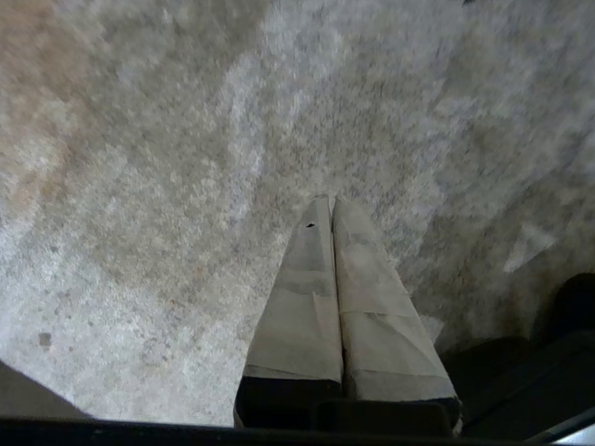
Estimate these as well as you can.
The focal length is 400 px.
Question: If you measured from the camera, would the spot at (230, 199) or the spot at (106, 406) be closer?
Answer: The spot at (230, 199)

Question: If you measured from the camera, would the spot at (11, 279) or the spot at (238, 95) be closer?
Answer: The spot at (238, 95)

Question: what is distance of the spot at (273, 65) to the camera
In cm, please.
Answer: Roughly 45.2 cm

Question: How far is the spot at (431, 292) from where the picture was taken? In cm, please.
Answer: Roughly 51.5 cm

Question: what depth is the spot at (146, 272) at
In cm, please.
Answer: Roughly 52.1 cm

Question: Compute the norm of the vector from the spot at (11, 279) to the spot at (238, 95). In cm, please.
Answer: Roughly 39.5 cm

